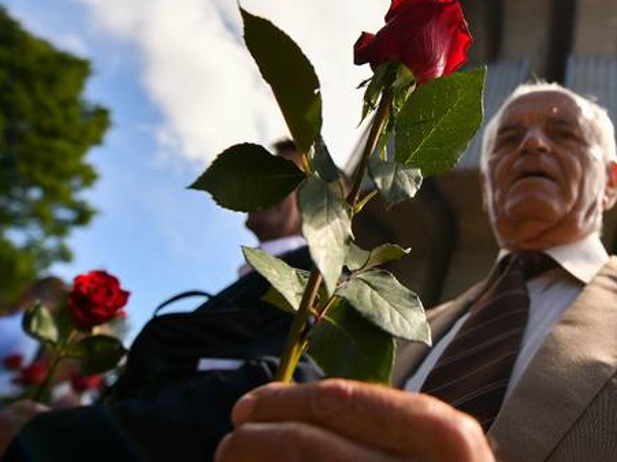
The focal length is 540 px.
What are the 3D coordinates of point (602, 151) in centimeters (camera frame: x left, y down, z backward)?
(-120, -32, -201)

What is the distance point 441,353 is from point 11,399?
1706 mm

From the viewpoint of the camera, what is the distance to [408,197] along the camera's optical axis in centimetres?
57

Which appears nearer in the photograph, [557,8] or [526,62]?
[526,62]

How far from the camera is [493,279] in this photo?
2.00 meters

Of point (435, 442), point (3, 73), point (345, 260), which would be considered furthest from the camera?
point (3, 73)

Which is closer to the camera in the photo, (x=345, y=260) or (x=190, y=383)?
(x=345, y=260)

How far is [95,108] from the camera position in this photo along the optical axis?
66.8 ft

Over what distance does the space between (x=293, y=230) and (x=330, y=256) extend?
2.28 meters

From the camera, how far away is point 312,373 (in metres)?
1.68

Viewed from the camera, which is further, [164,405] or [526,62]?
[526,62]

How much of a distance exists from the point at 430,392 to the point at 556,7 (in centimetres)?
1175

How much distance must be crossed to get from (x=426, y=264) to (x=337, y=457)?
30.7 feet

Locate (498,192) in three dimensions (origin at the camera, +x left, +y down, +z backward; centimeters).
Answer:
(-76, -15, -206)

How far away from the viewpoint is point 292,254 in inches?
81.6

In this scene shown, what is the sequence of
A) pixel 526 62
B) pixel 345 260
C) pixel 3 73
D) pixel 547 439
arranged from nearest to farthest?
pixel 345 260 → pixel 547 439 → pixel 526 62 → pixel 3 73

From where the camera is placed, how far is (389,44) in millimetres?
619

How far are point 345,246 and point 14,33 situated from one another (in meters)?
23.8

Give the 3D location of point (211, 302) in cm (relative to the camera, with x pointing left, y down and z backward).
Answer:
(31, 24, -198)

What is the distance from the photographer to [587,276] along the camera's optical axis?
1.59 m

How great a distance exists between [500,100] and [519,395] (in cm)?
776

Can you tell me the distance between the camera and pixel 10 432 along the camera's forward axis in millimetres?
1805

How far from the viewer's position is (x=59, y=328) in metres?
1.87
